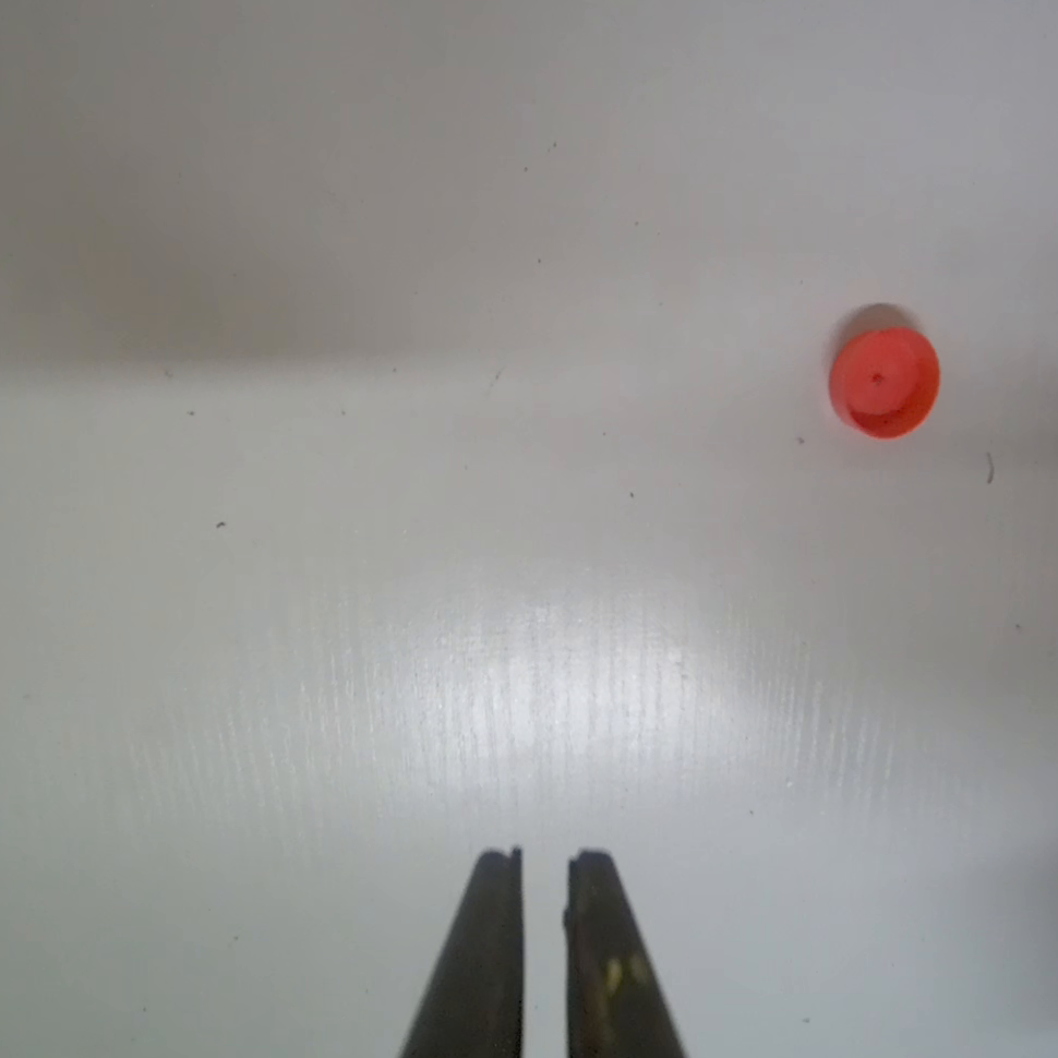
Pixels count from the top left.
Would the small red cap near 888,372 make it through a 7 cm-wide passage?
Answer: Yes.
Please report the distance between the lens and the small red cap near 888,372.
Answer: The camera is 7 in from the small red cap near 888,372.
